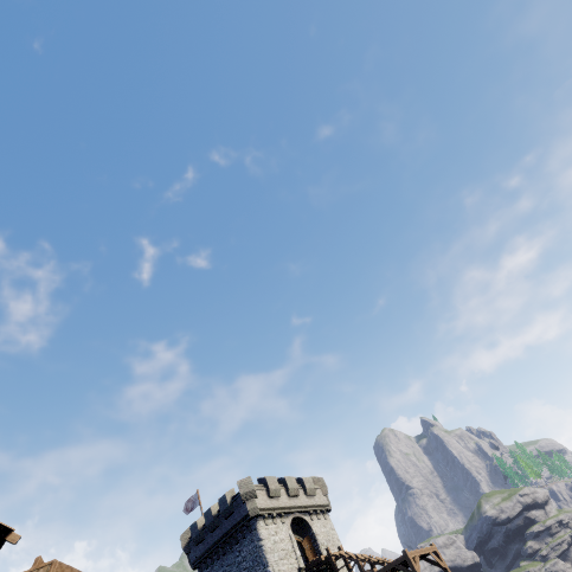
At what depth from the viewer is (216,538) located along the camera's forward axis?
3240cm

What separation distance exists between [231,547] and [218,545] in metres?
1.62

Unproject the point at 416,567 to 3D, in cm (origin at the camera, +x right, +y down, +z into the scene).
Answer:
(830, 1873, 2347)

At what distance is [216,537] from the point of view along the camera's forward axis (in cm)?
3247

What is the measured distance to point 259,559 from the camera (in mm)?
28938

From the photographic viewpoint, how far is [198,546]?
33.6 meters

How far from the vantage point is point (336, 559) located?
30.5m

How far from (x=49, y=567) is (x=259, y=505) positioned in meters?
25.3

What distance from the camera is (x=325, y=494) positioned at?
37734mm

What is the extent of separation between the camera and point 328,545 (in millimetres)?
33509

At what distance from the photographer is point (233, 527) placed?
103ft

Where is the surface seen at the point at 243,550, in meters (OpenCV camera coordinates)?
(-3.81, 23.35, 30.42)

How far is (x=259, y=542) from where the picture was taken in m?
29.5

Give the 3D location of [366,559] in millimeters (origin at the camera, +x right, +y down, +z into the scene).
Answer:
(6031, 21554, 27640)
